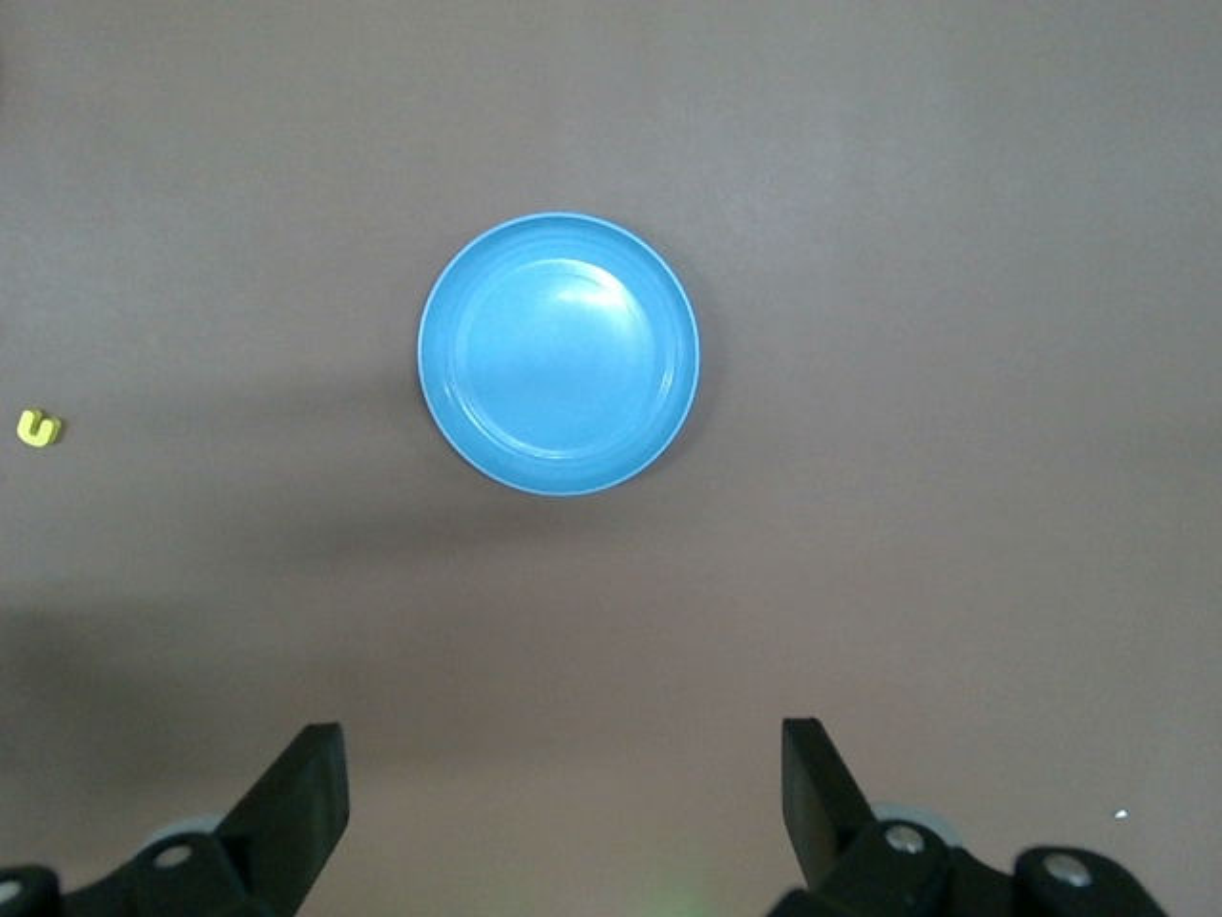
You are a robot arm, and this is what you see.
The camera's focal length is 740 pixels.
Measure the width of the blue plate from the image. 20 cm
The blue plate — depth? 53 cm
